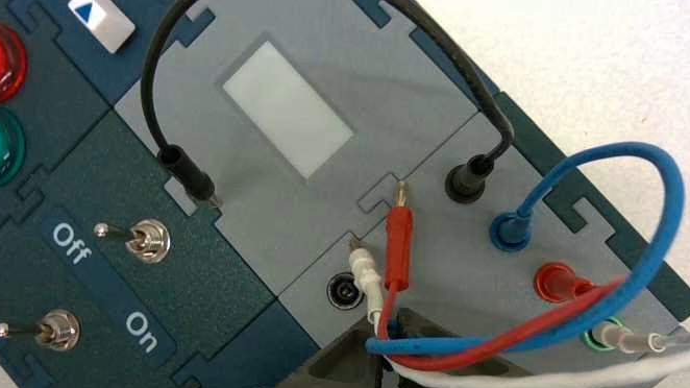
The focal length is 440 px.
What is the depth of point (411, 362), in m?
0.102
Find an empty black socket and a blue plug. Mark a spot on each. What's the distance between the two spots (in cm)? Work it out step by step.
Empty black socket: pixel (345, 292), depth ≈ 15.4 cm
Blue plug: pixel (512, 232), depth ≈ 14.3 cm
Gap across the image ≈ 5.8 cm
Depth gap = 15.4 − 14.3 = 1.1 cm
Distance = √(gap across the image² + depth gap²) = √(5.8² + 1.1²) = 5.9 cm
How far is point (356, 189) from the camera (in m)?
0.152
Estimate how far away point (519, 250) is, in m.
0.146
